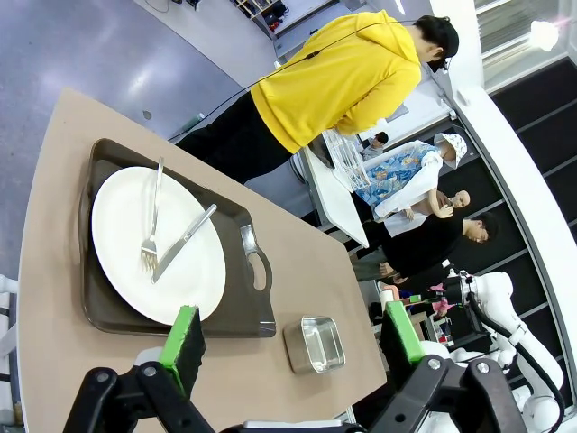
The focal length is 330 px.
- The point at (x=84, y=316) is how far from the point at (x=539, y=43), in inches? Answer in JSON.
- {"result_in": 198.7}
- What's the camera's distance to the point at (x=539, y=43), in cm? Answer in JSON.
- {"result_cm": 292.1}
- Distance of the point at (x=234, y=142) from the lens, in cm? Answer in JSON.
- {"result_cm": 126.8}
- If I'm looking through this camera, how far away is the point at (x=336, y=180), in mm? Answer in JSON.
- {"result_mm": 1883}
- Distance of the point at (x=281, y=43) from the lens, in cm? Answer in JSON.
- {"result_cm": 464.0}
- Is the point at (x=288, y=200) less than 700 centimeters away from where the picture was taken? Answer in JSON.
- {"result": true}
